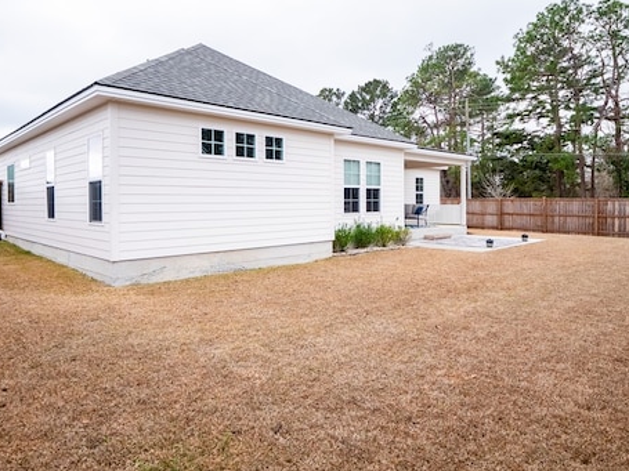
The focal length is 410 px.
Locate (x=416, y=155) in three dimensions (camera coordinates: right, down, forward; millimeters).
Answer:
(3618, -2844, 14278)

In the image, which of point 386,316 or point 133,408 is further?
point 386,316

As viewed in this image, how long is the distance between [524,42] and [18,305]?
27.8m

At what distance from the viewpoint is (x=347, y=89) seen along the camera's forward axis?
35.9 meters

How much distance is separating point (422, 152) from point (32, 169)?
38.2 feet

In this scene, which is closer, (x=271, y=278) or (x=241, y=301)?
(x=241, y=301)

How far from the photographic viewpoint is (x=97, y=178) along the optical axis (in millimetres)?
7482

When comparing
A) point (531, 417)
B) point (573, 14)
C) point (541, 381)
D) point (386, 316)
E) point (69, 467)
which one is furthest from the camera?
point (573, 14)

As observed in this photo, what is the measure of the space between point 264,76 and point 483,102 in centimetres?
2189

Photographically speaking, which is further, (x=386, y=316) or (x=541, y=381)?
(x=386, y=316)

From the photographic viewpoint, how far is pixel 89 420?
2.82 m

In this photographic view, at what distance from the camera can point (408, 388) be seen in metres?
3.22

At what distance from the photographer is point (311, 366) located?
366 cm

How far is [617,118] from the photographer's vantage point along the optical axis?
21953mm

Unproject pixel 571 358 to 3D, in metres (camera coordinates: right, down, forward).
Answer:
(2.35, 1.11, 3.79)

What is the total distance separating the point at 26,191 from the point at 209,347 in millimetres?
10189

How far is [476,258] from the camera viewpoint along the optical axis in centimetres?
990

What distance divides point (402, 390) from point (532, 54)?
2684 centimetres

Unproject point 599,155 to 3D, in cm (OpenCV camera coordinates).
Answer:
(1572, -445, 2211)

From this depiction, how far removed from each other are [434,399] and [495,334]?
1.81 meters

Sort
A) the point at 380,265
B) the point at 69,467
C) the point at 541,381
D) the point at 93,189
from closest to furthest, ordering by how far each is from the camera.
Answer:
1. the point at 69,467
2. the point at 541,381
3. the point at 93,189
4. the point at 380,265

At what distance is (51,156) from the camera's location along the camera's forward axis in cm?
955

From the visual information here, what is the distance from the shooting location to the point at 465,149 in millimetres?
27508
